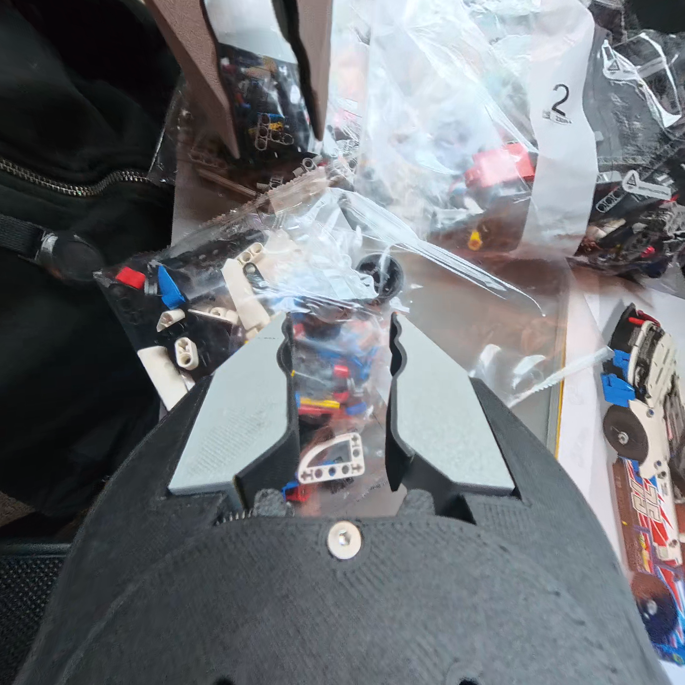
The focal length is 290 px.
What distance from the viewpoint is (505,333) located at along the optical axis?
20.8 centimetres

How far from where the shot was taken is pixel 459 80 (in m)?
0.192

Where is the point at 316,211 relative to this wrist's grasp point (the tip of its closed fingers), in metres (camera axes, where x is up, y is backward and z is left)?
(0.076, -0.044, 0.017)

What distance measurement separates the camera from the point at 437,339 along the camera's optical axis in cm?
19.9

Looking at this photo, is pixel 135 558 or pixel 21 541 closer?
pixel 135 558

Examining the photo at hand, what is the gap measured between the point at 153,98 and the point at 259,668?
31.8 centimetres

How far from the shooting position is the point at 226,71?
0.189 m

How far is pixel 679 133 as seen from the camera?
7.70 inches

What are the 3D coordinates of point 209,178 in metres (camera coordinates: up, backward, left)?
(0.110, -0.192, 0.089)

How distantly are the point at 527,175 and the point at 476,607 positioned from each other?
22.2 centimetres

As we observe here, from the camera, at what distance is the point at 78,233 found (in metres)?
0.165

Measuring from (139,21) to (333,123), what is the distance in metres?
0.152

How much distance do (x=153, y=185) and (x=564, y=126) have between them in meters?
0.271

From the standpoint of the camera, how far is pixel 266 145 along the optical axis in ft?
0.620

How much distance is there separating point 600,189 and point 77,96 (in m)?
0.337

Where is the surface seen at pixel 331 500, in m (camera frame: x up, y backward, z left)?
(-0.094, -0.171, 0.006)

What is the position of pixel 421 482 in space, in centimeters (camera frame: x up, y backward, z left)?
(-3.3, -6.8, -1.9)

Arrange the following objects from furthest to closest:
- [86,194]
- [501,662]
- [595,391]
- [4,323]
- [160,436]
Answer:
[595,391] > [86,194] > [4,323] > [160,436] > [501,662]

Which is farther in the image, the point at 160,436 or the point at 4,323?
the point at 4,323

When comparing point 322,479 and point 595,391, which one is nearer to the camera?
point 322,479

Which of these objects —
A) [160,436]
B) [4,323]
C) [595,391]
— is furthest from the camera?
[595,391]

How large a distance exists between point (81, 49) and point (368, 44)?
0.198 meters

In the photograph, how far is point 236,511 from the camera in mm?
64

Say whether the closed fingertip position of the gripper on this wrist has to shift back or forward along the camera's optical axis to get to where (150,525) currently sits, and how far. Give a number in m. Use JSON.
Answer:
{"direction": "back", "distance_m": 0.098}

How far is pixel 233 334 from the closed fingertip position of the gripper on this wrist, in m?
0.059

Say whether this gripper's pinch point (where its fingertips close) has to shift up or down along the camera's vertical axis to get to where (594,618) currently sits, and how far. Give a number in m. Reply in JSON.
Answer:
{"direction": "down", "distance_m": 0.057}

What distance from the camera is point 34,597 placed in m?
0.169
